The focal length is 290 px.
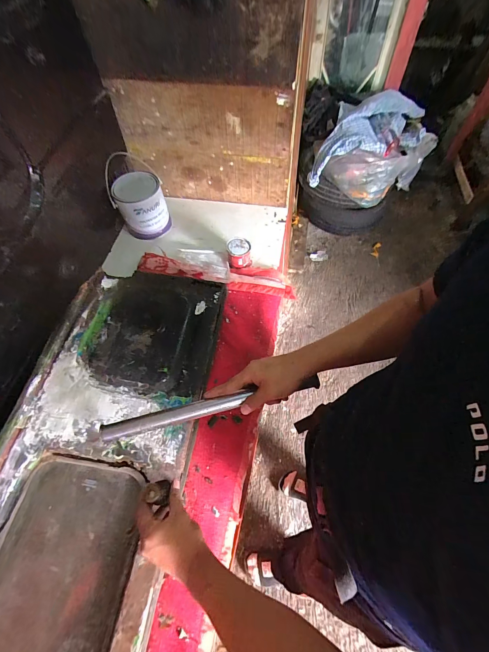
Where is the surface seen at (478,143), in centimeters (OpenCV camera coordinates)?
(130.7, -102.2, 162.6)

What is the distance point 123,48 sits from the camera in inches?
31.69

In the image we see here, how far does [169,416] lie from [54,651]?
17.18 inches

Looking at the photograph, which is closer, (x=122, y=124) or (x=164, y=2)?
(x=164, y=2)

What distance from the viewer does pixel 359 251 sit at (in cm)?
186.0

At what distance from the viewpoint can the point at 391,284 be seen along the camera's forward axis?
164.7cm

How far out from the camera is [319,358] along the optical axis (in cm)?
42.4

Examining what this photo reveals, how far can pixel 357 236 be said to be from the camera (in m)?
1.879

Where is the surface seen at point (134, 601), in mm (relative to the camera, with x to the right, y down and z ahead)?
(-180, 453, 479)

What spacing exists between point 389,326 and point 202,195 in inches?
33.84

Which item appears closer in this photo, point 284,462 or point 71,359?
point 71,359

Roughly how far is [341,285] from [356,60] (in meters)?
1.547

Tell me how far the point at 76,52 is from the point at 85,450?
2.911ft

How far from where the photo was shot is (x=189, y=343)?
2.318 feet

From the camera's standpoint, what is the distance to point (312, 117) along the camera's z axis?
1.579 meters

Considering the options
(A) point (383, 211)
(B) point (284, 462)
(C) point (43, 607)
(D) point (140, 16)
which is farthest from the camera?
(A) point (383, 211)

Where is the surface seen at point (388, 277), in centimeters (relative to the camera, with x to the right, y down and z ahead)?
(86.3, -29.3, 174.2)

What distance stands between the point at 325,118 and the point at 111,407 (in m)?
1.740

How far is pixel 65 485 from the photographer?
57.5 centimetres

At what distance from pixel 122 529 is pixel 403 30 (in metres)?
2.548

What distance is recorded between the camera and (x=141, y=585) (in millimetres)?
491

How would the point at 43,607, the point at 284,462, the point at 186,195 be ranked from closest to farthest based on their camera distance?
the point at 43,607
the point at 186,195
the point at 284,462

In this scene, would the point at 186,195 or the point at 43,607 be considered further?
the point at 186,195
